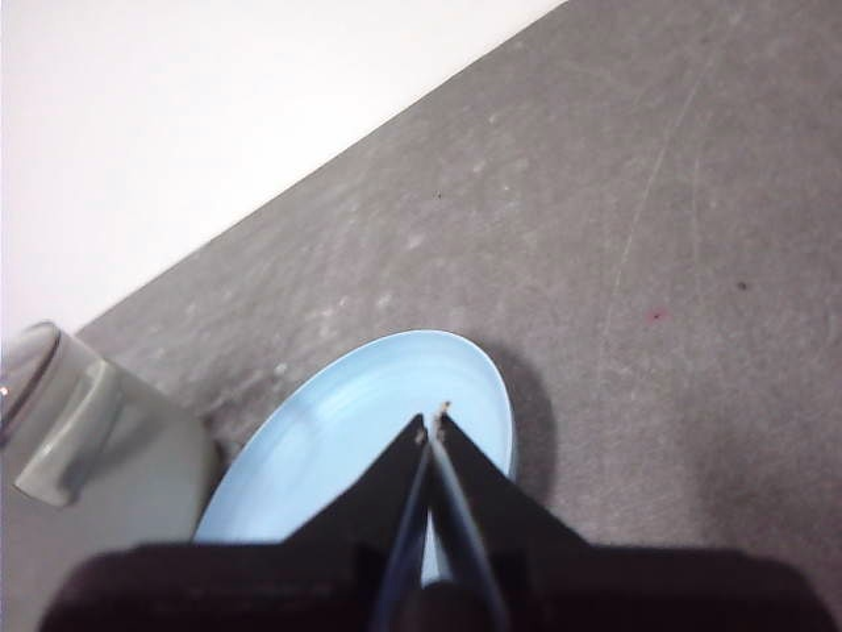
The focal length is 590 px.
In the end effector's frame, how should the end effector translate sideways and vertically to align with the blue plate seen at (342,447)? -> 51 mm left / 125 mm down.
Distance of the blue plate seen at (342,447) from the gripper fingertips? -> 225 mm.
